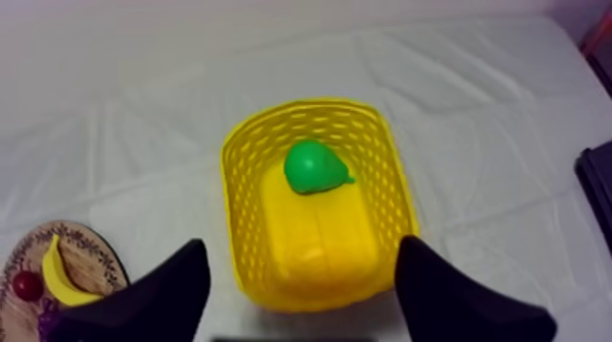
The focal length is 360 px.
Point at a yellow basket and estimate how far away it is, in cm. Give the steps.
Location: (315, 241)
Edges: (305, 100), (334, 307)
Apparent size = sqrt((334 - 305)**2 + (307 - 100)**2) = 209 px
Physical size ~ 22.2 cm
Depth = focal length * physical size / apparent size = 360 * 22.2 / 209 = 38.2 cm
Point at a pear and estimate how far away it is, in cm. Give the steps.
Location: (315, 169)
Edges: (285, 175), (338, 158)
Apparent size = sqrt((338 - 285)**2 + (175 - 158)**2) = 56 px
Physical size ~ 6.5 cm
Depth = focal length * physical size / apparent size = 360 * 6.5 / 56 = 41.8 cm
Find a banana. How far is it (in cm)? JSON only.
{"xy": [68, 295], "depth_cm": 36.3}
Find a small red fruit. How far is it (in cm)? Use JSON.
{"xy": [28, 288], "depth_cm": 36.7}
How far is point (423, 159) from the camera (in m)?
0.46
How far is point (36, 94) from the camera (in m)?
0.47
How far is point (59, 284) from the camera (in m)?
0.37
